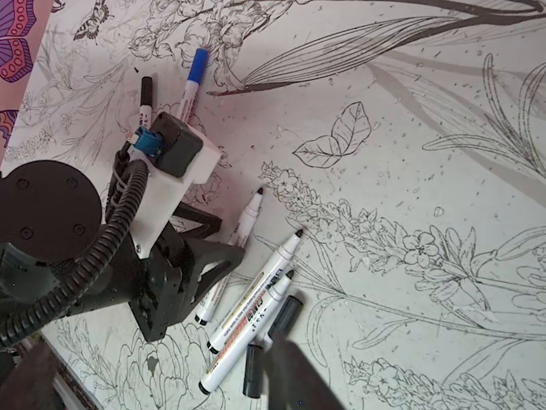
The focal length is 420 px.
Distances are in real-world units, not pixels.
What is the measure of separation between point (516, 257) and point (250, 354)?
191 millimetres

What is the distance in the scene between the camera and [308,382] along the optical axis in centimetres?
8.9

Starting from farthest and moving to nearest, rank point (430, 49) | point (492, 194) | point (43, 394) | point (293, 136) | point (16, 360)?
point (16, 360), point (293, 136), point (430, 49), point (492, 194), point (43, 394)

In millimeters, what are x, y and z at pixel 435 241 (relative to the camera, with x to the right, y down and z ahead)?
(102, 19, 326)

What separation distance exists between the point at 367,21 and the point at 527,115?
127 millimetres

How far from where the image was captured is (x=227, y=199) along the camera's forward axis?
1.321 feet

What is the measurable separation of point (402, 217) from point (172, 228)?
0.164 m

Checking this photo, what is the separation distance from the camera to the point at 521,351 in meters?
0.303

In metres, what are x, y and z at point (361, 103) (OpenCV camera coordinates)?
(0.066, -0.078, 0.355)

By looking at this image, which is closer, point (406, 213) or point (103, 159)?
point (406, 213)

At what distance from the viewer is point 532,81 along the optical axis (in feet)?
1.019

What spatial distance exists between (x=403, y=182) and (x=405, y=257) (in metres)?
0.049

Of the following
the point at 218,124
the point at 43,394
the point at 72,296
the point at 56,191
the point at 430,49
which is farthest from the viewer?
the point at 218,124

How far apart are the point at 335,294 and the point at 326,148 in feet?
0.346

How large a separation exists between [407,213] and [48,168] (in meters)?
0.247

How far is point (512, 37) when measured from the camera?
31.7 centimetres

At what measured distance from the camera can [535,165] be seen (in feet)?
1.005

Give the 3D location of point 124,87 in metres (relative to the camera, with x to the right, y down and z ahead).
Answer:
(-0.186, -0.138, 0.490)

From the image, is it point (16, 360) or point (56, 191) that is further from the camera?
point (16, 360)

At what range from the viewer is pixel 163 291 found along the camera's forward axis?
11.49 inches

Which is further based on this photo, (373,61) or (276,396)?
(373,61)

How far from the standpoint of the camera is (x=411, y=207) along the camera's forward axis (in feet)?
1.096

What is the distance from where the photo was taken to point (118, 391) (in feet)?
1.434
